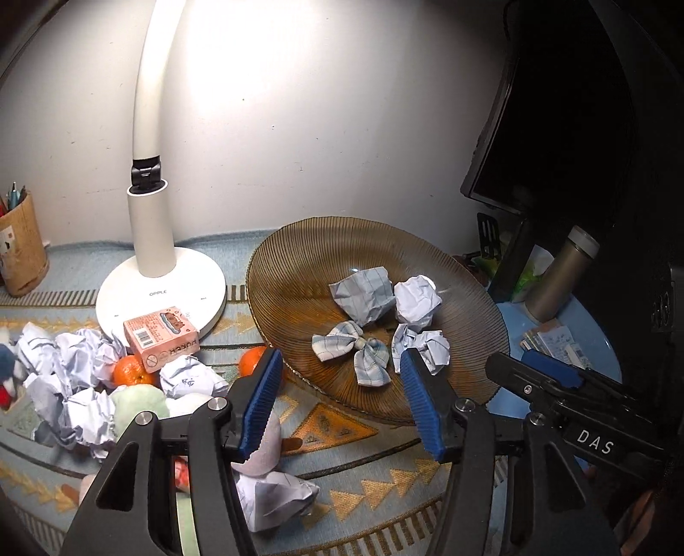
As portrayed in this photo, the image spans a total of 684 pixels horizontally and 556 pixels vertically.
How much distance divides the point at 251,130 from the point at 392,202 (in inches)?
9.02

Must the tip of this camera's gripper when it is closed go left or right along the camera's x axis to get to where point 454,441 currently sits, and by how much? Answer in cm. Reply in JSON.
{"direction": "right", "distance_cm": 3.4}

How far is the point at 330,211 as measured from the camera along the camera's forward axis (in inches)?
14.21

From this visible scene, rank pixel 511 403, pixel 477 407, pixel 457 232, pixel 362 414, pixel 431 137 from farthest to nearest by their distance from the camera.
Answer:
pixel 457 232
pixel 431 137
pixel 511 403
pixel 362 414
pixel 477 407

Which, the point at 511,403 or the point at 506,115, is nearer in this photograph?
the point at 506,115

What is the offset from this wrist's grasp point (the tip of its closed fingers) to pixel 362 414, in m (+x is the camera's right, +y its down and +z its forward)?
(0.015, 0.045, 0.017)

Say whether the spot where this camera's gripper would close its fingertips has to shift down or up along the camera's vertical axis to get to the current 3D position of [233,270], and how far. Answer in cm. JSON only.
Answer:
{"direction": "up", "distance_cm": 5.4}

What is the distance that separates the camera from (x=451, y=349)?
0.926 ft

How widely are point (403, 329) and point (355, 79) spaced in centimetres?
29.6

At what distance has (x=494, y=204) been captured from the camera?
29.7 centimetres

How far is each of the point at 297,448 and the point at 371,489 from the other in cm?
6.9

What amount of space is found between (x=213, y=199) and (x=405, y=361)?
0.298 m

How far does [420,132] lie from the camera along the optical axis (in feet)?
1.031

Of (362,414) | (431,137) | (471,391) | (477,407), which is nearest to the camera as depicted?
(477,407)

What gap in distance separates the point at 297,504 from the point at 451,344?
0.245m

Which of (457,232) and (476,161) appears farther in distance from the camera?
(457,232)

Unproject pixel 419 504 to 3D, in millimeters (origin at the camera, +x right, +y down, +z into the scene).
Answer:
(66, 178, 151)

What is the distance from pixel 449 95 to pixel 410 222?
0.724 feet

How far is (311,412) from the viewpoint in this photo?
0.203m

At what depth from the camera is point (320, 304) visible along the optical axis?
30.0 centimetres

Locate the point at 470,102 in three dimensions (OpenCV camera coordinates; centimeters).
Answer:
(20.0, -27.9, 29.3)

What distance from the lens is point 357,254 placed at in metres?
0.351

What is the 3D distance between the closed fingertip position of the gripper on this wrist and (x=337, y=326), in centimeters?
14.3

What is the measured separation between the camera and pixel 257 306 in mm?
213

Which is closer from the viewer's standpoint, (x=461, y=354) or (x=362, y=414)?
(x=362, y=414)

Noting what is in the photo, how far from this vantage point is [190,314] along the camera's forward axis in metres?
0.224

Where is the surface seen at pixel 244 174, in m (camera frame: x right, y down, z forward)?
(-0.116, -0.136, 0.286)
